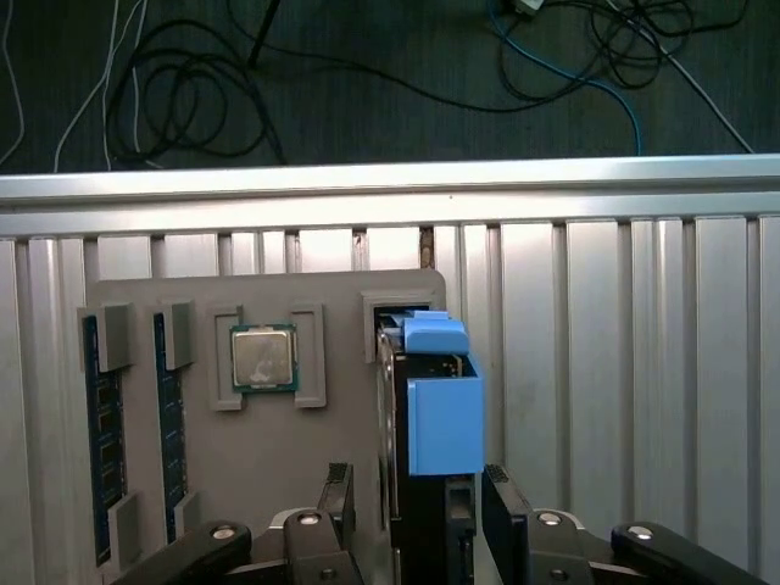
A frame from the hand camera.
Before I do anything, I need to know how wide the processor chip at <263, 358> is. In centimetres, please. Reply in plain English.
Edge to edge, the processor chip at <263, 358> spans 3.6 centimetres.
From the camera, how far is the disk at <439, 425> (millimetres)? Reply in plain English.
The estimated depth of the disk at <439, 425> from the camera is 129 millimetres.
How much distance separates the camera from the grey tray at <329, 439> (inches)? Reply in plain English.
In camera coordinates, the grey tray at <329, 439> has a depth of 11.1 inches.
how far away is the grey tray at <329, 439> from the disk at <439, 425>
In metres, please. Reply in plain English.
The Euclidean distance from the disk at <439, 425> to the grey tray at <329, 439> measures 0.167 metres.
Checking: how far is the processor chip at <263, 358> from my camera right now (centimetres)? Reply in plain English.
Looking through the camera, the processor chip at <263, 358> is about 26.6 centimetres away.
